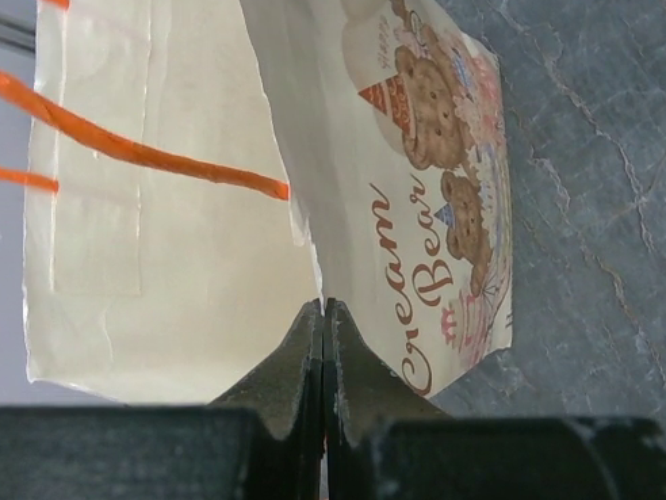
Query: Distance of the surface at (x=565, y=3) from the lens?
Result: 348 mm or so.
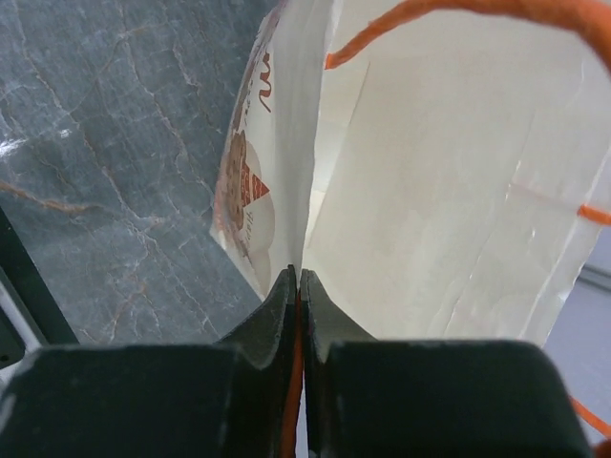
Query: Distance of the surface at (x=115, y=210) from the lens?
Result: 351 mm or so.
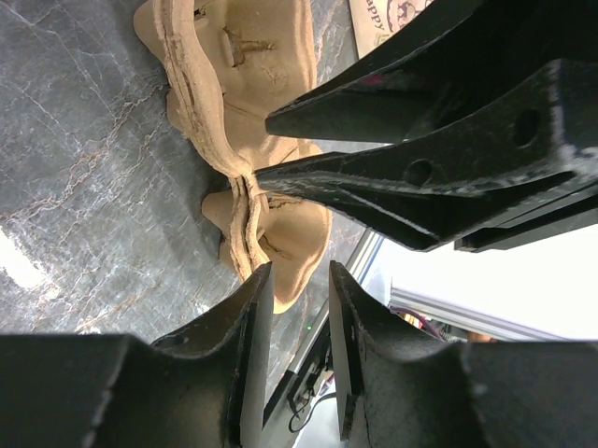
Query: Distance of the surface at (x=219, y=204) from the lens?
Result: 232 mm or so.
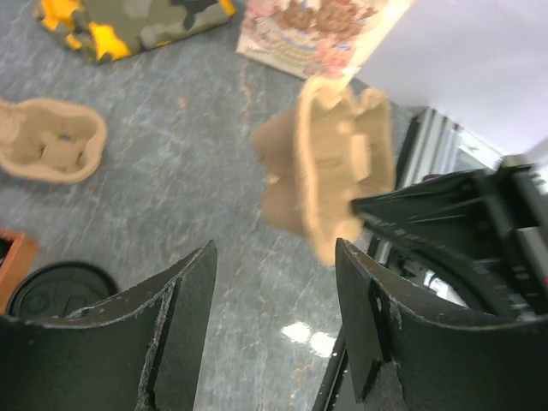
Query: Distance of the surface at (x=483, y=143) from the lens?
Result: 716 mm or so.
